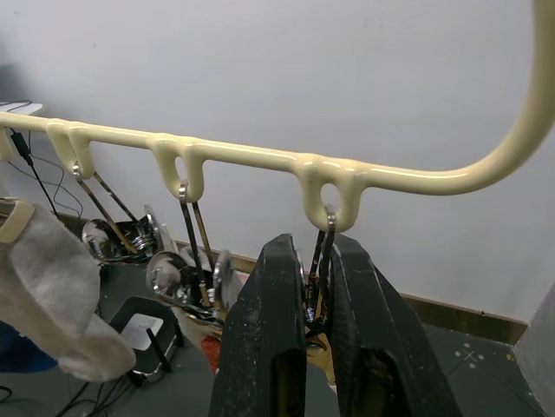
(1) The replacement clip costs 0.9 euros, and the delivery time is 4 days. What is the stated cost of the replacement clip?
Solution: The replacement clip costs 0.9 euros.
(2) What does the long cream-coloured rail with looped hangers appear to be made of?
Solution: Smooth plastic or coated material
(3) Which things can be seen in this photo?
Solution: The photo shows a cream-coloured rail, shiny metal clips, black gripper fingers, a pale fuzzy item, dark cables, a plain wall and a dark floor.
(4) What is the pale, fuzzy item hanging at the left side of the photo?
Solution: It appears to be a sock.
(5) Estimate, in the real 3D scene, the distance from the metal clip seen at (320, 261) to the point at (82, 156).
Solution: I'd say 0.098 m.
